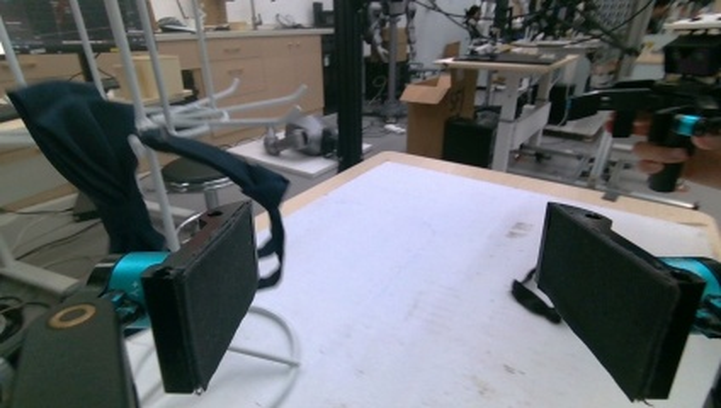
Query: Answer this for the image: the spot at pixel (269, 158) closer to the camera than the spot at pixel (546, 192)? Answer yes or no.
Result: No.
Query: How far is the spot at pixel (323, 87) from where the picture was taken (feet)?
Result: 12
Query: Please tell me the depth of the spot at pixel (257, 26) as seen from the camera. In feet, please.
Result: 11
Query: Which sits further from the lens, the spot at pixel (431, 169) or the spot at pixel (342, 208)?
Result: spot at pixel (431, 169)
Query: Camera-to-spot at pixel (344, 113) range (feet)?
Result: 5
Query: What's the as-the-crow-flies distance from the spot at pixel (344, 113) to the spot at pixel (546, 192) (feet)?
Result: 3
